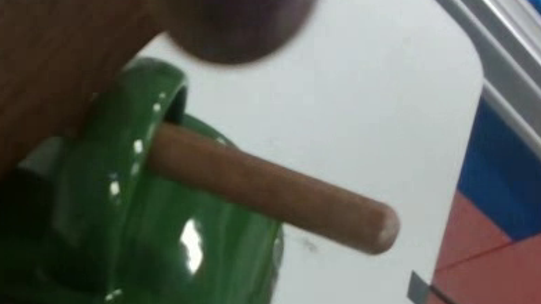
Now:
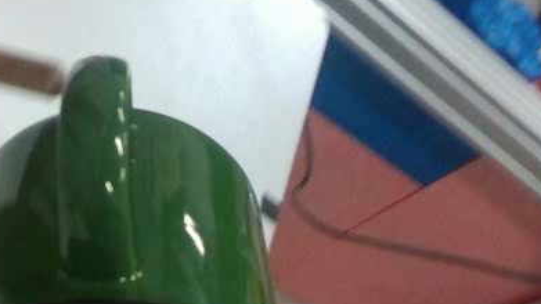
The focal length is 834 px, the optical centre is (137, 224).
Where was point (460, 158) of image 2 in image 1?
out of view
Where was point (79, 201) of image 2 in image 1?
moved
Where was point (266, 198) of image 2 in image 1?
[413, 276]
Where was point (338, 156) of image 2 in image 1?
hidden
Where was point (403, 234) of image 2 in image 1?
[481, 285]
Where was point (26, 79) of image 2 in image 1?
[345, 226]
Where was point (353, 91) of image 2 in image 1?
hidden
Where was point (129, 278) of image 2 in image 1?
moved
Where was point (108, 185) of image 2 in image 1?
moved
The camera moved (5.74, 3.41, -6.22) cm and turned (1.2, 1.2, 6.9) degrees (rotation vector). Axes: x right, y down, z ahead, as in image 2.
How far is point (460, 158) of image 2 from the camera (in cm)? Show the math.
In image 1: out of view, so can't triangulate
Estimated depth ≈ 94.5 cm
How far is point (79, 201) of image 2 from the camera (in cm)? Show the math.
In image 1: it moved, so can't triangulate
Estimated depth ≈ 13.2 cm
